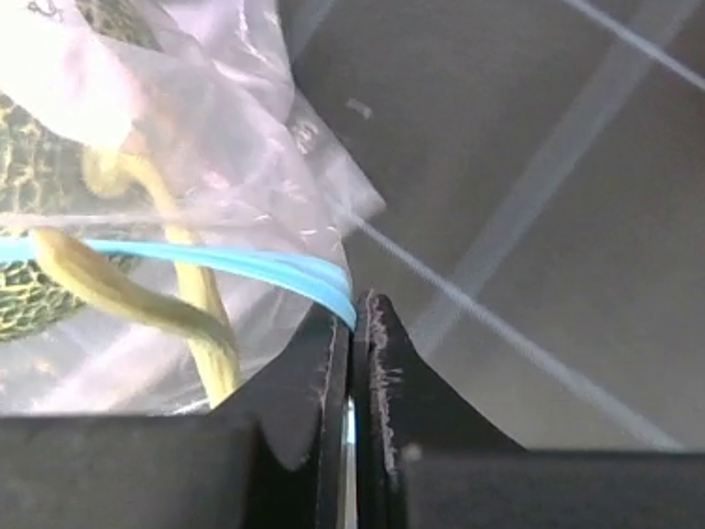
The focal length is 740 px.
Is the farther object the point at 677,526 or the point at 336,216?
the point at 336,216

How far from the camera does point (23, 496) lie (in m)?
0.033

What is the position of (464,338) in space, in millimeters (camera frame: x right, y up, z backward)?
(41, -27, -270)

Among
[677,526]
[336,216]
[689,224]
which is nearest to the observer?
[677,526]

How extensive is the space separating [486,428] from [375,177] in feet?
0.648

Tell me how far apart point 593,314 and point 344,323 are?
0.535 feet

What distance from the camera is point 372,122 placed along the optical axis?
0.269 meters

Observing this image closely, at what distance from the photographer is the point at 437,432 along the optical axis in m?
0.081

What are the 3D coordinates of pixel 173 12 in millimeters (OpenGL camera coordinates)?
(-66, 94, -268)

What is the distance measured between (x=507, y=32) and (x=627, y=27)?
1.61 inches

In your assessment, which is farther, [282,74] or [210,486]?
[282,74]

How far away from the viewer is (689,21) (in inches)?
9.51

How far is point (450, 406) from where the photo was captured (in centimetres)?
9.0

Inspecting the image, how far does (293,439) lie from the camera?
0.251 ft

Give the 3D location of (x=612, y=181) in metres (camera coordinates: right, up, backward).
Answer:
(0.091, 0.029, -0.253)

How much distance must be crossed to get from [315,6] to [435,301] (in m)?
0.118

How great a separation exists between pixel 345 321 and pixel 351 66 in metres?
0.168

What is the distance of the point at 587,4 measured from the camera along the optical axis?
0.248m

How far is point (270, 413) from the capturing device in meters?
0.086

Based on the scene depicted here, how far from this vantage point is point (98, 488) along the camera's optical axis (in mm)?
33

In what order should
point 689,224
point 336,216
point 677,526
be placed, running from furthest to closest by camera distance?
point 336,216
point 689,224
point 677,526

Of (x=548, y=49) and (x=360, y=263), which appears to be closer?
(x=548, y=49)

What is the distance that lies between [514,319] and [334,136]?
3.71 inches
